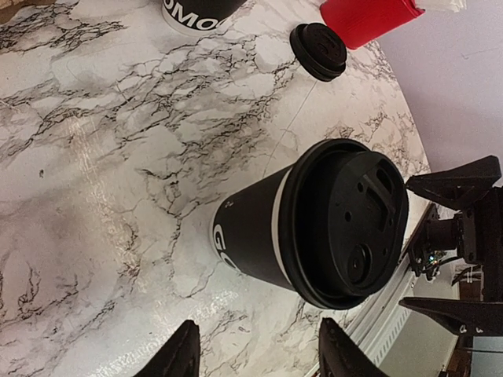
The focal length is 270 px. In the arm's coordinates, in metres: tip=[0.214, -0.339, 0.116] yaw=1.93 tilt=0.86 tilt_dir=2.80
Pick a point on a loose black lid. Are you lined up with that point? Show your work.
Loose black lid: pixel (318, 49)
Going straight down, the gripper lands at: (172, 290)
Offset right in the picture ≈ 0.156 m
Offset up in the picture ≈ 0.266 m
Picture right, in the arm's axes = (cos(yaw), sin(yaw)) = (cos(1.93), sin(1.93)) = (-0.352, 0.936)
Picture up, in the arm's axes = (-sin(yaw), cos(yaw)) = (-0.936, -0.352)
Move = offset right * picture right + offset up * picture up = 0.156 * (-0.352, 0.936) + 0.266 * (-0.936, -0.352) = (-0.304, 0.052) m
Target = tip + move = (0.214, -0.339) + (-0.304, 0.052) = (-0.090, -0.287) m
Length of the move = sqrt((-0.304)^2 + 0.052^2) = 0.308 m
Lined up (within 0.02 m)? 0.308 >= 0.02, so no
